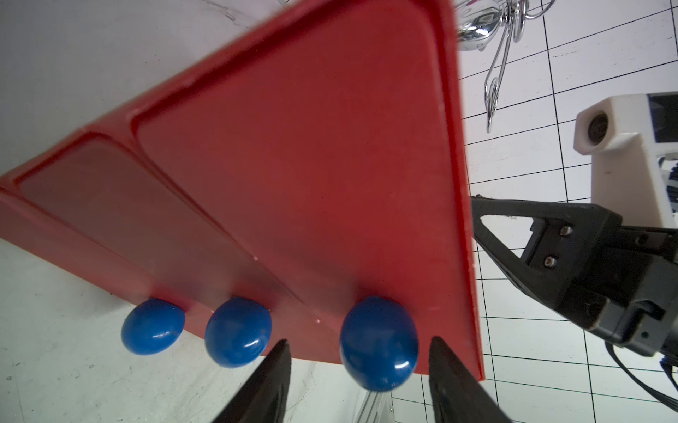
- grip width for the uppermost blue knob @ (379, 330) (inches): 1.1
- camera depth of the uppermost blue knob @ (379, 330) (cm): 8.3
